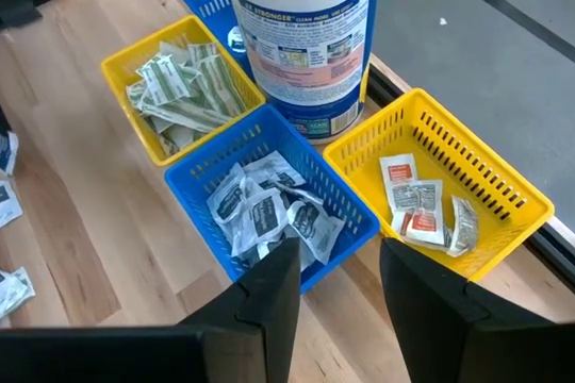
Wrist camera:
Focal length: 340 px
<question>Can you tell how far the yellow bin at (189, 32) is from the camera? Reply in plain English.</question>
<answer>Close to 37.2 cm.</answer>
<question>Quick check: fingertips to the slotted blue bin at (264, 133), along the approach axis, how far? Reply in plain English.</question>
<answer>Still 23.0 cm.</answer>
<question>How much left-right adjustment before the fingers are lined up with the green-and-white strip packet at (224, 95)? Reply in plain English.</question>
<answer>10.1 cm to the left, roughly.</answer>
<question>Check whether the slotted blue bin at (264, 133) lies right of the TCP. (Y/N)</question>
<answer>N</answer>
